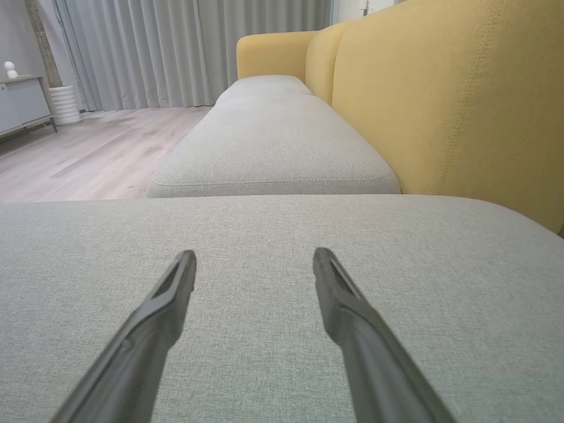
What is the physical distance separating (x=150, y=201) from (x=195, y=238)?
0.577 feet

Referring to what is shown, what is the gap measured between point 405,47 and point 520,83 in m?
0.291

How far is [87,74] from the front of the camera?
3337 millimetres

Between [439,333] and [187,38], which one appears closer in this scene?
[439,333]

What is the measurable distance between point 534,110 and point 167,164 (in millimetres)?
696

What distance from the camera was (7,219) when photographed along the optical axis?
378 millimetres

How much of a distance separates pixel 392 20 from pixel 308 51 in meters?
1.776

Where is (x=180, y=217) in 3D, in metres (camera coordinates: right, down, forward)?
(-0.135, 0.007, 0.371)

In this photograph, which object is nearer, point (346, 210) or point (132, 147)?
point (346, 210)

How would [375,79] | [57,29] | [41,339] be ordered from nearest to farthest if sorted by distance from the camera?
[41,339], [375,79], [57,29]

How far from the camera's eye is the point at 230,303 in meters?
0.236

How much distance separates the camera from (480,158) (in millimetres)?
552

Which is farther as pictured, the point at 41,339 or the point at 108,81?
the point at 108,81

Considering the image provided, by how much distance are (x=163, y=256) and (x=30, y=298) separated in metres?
0.124

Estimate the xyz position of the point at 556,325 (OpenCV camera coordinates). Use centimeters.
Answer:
(21.7, 9.1, 23.6)

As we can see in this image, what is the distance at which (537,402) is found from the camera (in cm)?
18.1

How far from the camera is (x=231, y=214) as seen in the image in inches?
14.93

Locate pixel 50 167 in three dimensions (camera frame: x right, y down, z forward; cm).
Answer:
(-149.4, -29.5, 172.7)

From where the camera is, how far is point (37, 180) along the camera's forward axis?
153.2 centimetres

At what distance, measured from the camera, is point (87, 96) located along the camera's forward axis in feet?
11.294

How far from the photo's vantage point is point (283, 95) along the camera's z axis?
4.641ft

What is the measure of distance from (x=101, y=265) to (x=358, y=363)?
0.936 ft

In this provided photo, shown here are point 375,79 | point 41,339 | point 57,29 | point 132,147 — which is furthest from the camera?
point 57,29
